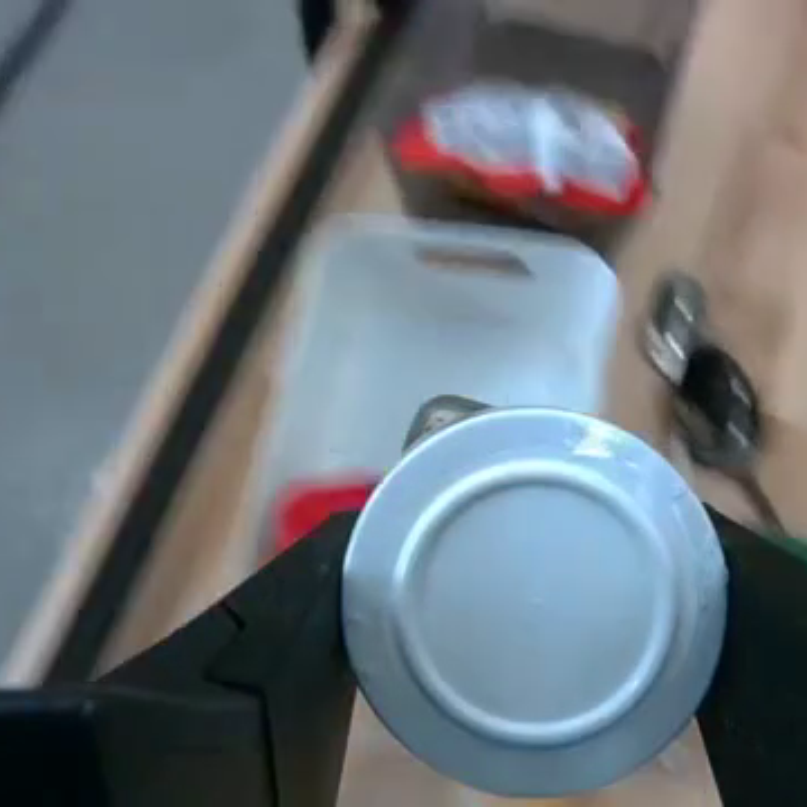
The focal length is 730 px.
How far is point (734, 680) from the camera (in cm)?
8.2
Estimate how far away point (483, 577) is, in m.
0.08
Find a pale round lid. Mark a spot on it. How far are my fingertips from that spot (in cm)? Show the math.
Where the fingertips would meet: at (510, 538), depth ≈ 11.0 cm
Pale round lid: at (534, 572), depth ≈ 8.2 cm
Ahead = object depth − fingertip depth = 8.2 − 11.0 = -2.8 cm
Right of the fingertips ≈ 0.0 cm
Down from the fingertips ≈ -0.1 cm
Straight-line distance = √(ahead² + right² + down²) = √((-2.8)² + 0.0² + (-0.1)²) = 2.8 cm
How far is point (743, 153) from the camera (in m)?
0.44
